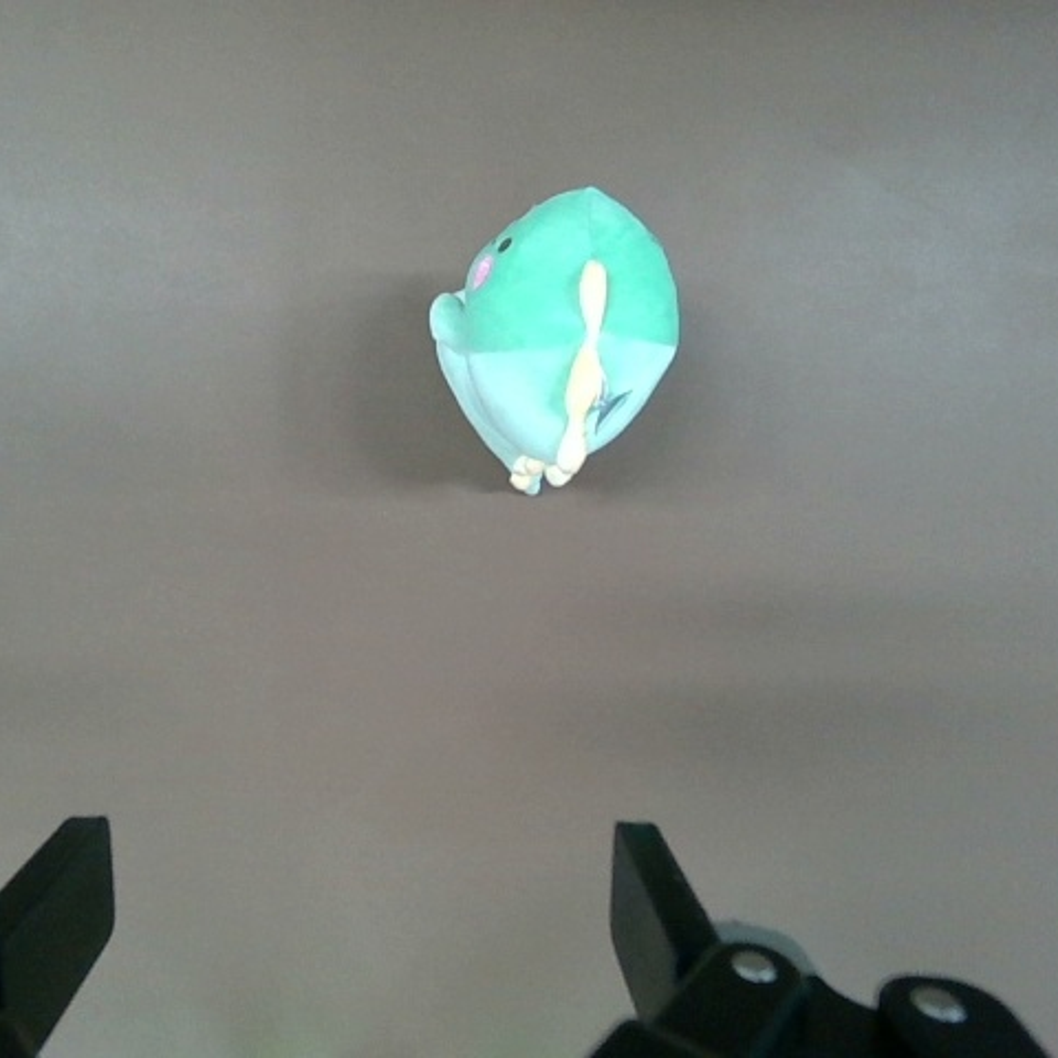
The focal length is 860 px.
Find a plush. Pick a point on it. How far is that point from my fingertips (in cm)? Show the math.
Where the fingertips would meet: pixel (370, 843), depth ≈ 16.4 cm
Plush: pixel (560, 331), depth ≈ 37.8 cm
Forward = object depth - fingertip depth = 37.8 - 16.4 = 21.4 cm
Right of the fingertips ≈ 7.0 cm
Down from the fingertips ≈ -14.9 cm
Straight-line distance = √(forward² + right² + down²) = √(21.4² + 7.0² + (-14.9)²) = 27.0 cm
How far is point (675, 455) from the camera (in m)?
0.569
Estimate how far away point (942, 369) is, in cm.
56.0
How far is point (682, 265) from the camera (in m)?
0.547
